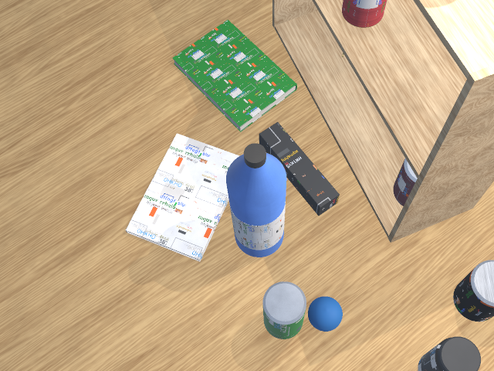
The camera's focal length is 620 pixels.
- Quick one: depth of the box at pixel (x=299, y=168) (centimeters)? Answer in a sentence.
- The box at pixel (x=299, y=168) appears at a camera distance of 111.3 cm.
- How far off is point (x=353, y=98) from whoever took this picture (centimeters)? Tell me briefly.
- In camera coordinates, point (x=353, y=98) has a depth of 120.7 cm.
- The bottle at pixel (x=257, y=201) or the book at pixel (x=235, y=75): which one is nearer the camera? Answer in a sentence.
- Between the bottle at pixel (x=257, y=201) and the book at pixel (x=235, y=75), the one closer to the camera is the bottle.
- Estimate the distance that separates the bottle at pixel (x=257, y=201) and the can at pixel (x=284, y=310). [centimeters] Answer in a sentence.
- The segment joining the bottle at pixel (x=257, y=201) and the can at pixel (x=284, y=310) has a length of 17.8 cm.
- If I'm looking through this camera, how far away is point (x=375, y=297) (centimeters)? Answer in a sentence.
- From the viewpoint of this photo, point (x=375, y=297) is 105.2 cm away.
